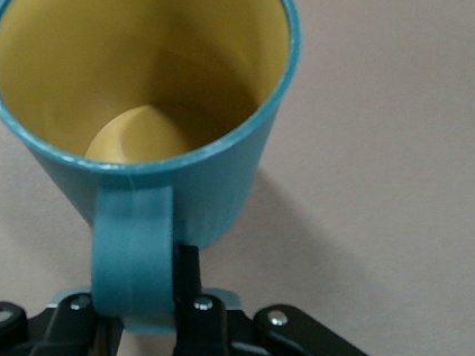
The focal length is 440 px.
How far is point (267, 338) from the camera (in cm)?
10.5
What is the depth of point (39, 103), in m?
0.135
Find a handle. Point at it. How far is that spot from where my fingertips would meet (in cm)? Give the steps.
Where the fingertips would meet: pixel (152, 288), depth ~ 16.4 cm
Handle: pixel (136, 248), depth ~ 9.6 cm
Forward = object depth - fingertip depth = 9.6 - 16.4 = -6.8 cm
Right of the fingertips ~ 0.1 cm
Down from the fingertips ~ -3.5 cm
Total distance = sqrt(forward**2 + right**2 + down**2) = sqrt((-6.8)**2 + 0.1**2 + (-3.5)**2) = 7.6 cm
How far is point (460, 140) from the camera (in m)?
0.197
